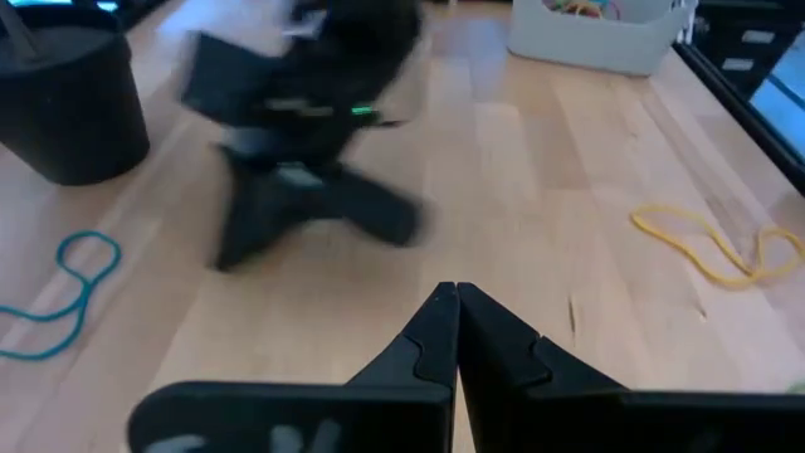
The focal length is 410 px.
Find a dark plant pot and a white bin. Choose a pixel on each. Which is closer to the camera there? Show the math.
Dark plant pot: pixel (71, 112), depth ≈ 26.8 cm
White bin: pixel (621, 45), depth ≈ 46.0 cm
Compare the depths: 26.8 < 46.0
Closer to the camera: dark plant pot
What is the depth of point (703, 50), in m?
0.656
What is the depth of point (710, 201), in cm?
33.8
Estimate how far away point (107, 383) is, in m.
0.216
